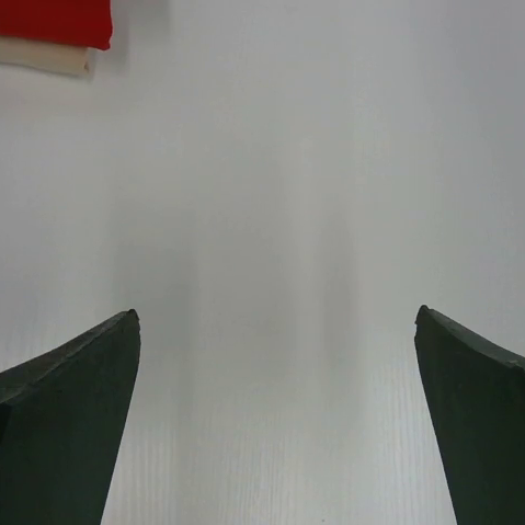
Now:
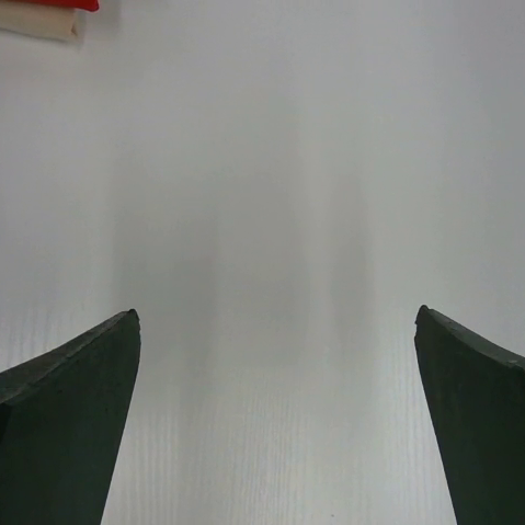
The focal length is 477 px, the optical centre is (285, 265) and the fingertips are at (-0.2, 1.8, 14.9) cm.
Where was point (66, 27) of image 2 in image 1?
[79, 64]
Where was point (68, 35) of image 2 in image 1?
[81, 71]
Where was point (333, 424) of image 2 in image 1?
[323, 432]
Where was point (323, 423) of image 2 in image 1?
[313, 430]
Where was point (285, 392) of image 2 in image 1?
[277, 401]
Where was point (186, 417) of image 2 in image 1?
[182, 423]
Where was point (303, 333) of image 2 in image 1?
[293, 344]
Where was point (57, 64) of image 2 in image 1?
[64, 94]
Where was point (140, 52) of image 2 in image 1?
[145, 84]
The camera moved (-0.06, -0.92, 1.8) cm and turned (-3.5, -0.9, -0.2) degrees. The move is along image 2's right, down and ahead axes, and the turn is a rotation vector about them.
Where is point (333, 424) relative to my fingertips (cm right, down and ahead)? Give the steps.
Same point in image 1: (323, 432)
Lens distortion: small
Corrected for the turn = (323, 432) rotated by (3.5, 0.9, 0.2) degrees = (329, 400)
Parallax in y = 400 − 424 = -24 px
Pixels from centre = 400 − 265 = 135 px
Depth = (focal length × move down − pixels from centre × move ahead) / parallax = (477 × (-0.92) − 135 × 1.8) / (-24) = (-438.84 − 243) / (-24) = -681.84 / (-24) = 28.4 cm
Right of the camera = (x − centre x) × depth / focal length = (333 − 285) × 28.4 / 477 = 2.9 cm
Down from the camera = (y − centre y) × depth / focal length = (424 − 265) × 28.4 / 477 = 9.5 cm
Offset = (right, down, depth) − fingertips = (2.9, 9.5, 28.4) − (-0.2, 1.8, 14.9) = (3.1, 7.7, 13.5) cm
Between the fingers? no
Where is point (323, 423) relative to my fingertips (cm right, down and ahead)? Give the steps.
Same point in image 1: (313, 430)
Lens distortion: small
Corrected for the turn = (313, 430) rotated by (3.5, 0.9, 0.2) degrees = (319, 398)
Parallax in y = 398 − 423 = -25 px
Pixels from centre = 398 − 265 = 133 px
Depth = (focal length × move down − pixels from centre × move ahead) / parallax = (477 × (-0.92) − 133 × 1.8) / (-25) = (-438.84 − 239.4) / (-25) = -678.24 / (-25) = 27.1 cm
Right of the camera = (x − centre x) × depth / focal length = (323 − 285) × 27.1 / 477 = 2.2 cm
Down from the camera = (y − centre y) × depth / focal length = (423 − 265) × 27.1 / 477 = 9.0 cm
Offset = (right, down, depth) − fingertips = (2.2, 9.0, 27.1) − (-0.2, 1.8, 14.9) = (2.4, 7.2, 12.2) cm
Between the fingers? no
